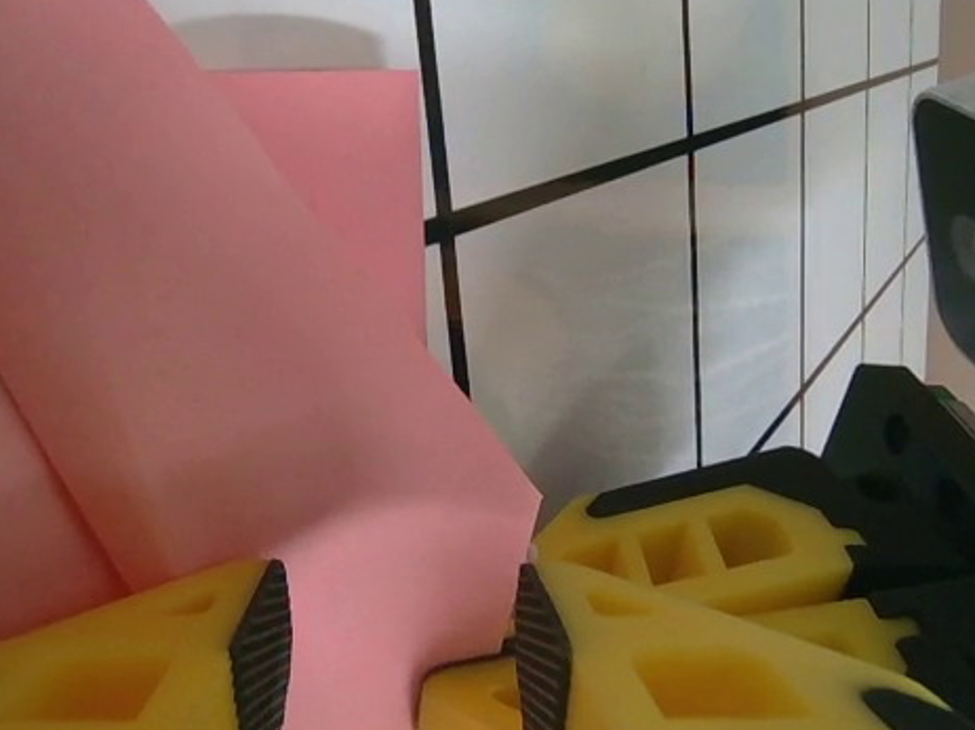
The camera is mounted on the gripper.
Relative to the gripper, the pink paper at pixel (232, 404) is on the left.
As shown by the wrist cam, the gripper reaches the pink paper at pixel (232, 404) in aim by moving up.
